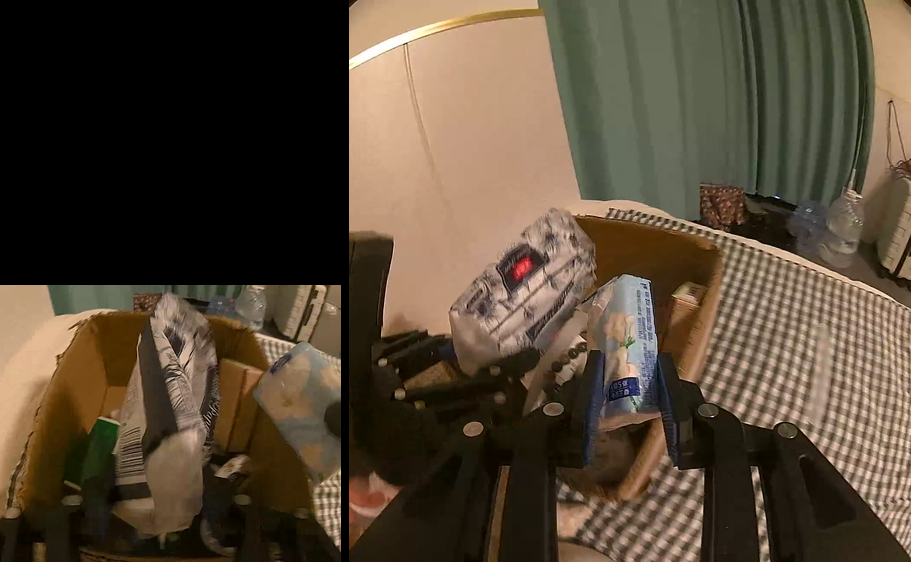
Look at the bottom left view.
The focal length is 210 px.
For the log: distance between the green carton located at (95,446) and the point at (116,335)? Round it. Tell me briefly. Approximately 16 cm.
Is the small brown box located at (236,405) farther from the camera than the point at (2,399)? No.
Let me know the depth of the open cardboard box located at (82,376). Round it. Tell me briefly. Maybe 26 cm.
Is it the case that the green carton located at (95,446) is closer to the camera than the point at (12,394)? Yes.
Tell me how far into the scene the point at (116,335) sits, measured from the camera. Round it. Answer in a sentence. That's 28 cm.
